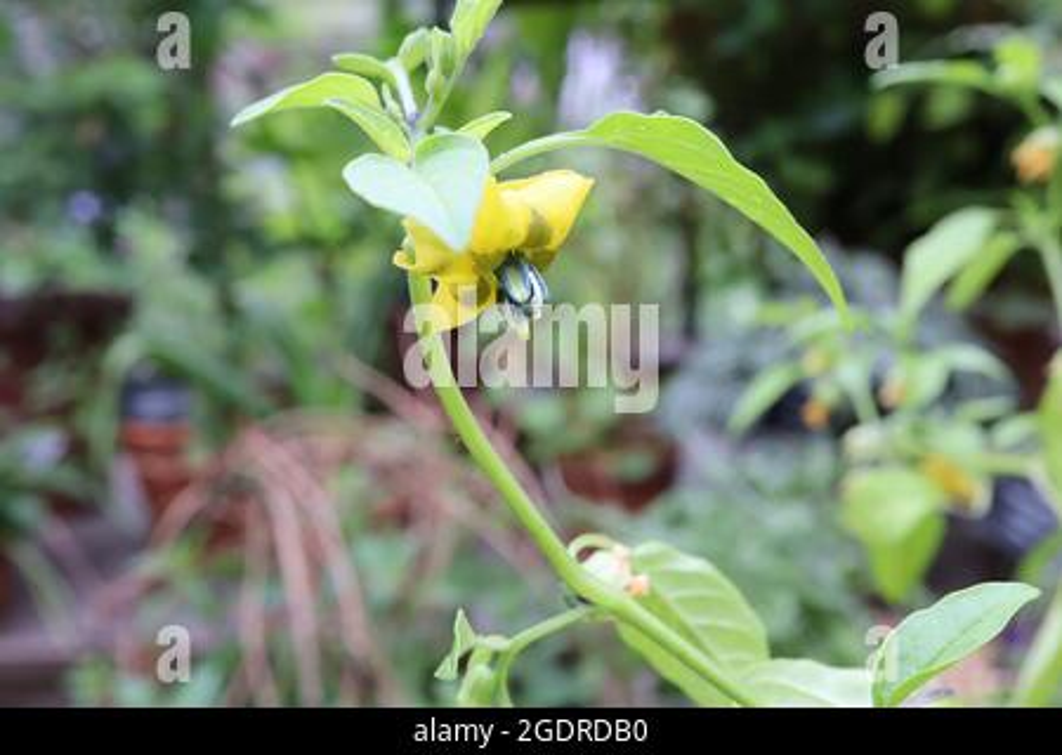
* **est. length of the open-faced yellow flower near (499, 246):** 0.04 meters
* **depth of the background leaf near (942, 638):** 0.36 meters
